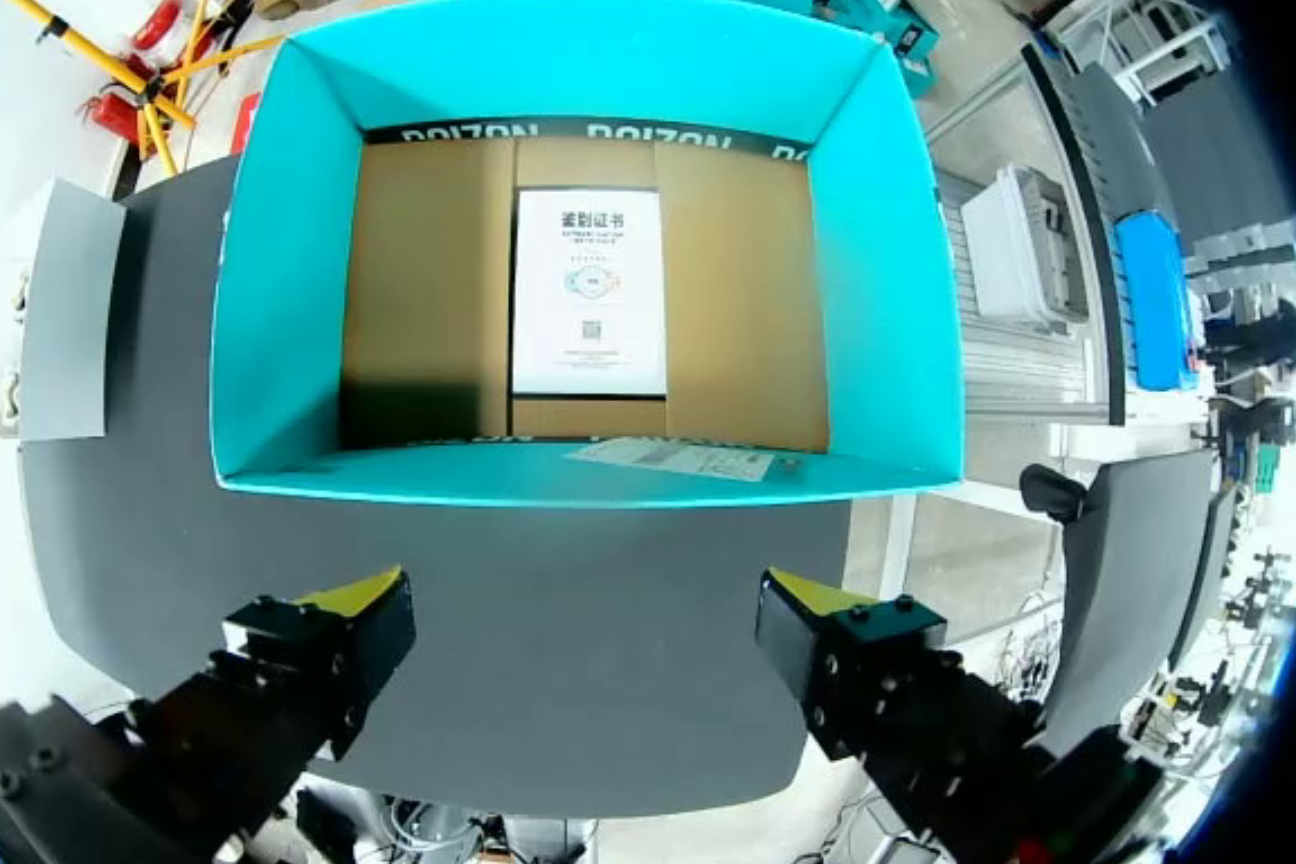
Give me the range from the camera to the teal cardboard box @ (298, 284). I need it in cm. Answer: 26.8
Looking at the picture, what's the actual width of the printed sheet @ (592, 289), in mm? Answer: 112
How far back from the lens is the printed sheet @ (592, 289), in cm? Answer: 34.8
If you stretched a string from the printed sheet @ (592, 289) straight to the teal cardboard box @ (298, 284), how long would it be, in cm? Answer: 21.4
